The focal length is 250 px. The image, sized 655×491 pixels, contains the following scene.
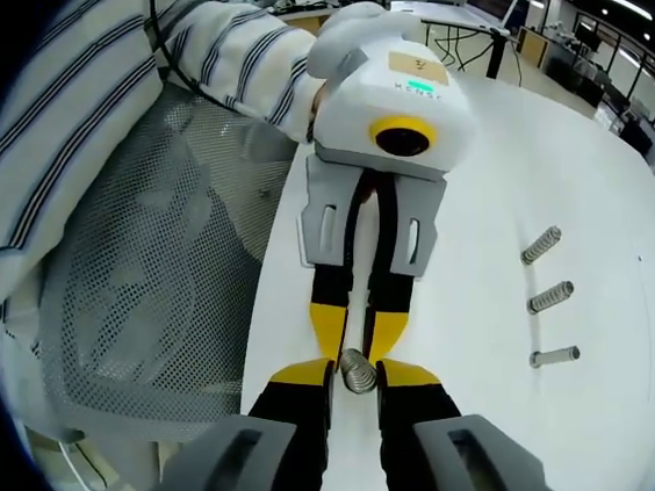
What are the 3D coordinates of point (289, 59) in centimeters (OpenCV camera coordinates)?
(-3.6, -15.9, 16.5)

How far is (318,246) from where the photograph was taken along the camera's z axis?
13.8cm

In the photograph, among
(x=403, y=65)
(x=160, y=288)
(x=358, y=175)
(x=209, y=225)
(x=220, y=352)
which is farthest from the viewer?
(x=209, y=225)

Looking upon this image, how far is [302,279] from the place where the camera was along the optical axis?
22.2cm

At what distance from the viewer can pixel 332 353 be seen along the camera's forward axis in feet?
0.446

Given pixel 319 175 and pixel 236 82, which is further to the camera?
pixel 236 82

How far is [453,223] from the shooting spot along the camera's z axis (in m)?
0.228

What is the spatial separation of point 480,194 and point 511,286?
0.114 metres

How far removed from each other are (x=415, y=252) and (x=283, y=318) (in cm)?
12.8

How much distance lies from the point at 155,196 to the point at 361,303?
210mm

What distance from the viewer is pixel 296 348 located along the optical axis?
0.632 feet

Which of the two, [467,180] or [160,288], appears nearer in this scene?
[160,288]

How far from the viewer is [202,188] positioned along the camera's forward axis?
23.4 cm

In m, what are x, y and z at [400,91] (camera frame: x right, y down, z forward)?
(0.025, -0.056, 0.074)

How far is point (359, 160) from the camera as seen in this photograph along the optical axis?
0.126 m

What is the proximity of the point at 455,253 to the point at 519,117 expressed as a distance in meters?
0.372

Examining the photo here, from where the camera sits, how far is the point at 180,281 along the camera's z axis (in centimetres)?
19.4

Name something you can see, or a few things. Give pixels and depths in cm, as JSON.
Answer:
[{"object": "spring", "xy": [357, 370], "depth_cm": 11.3}]
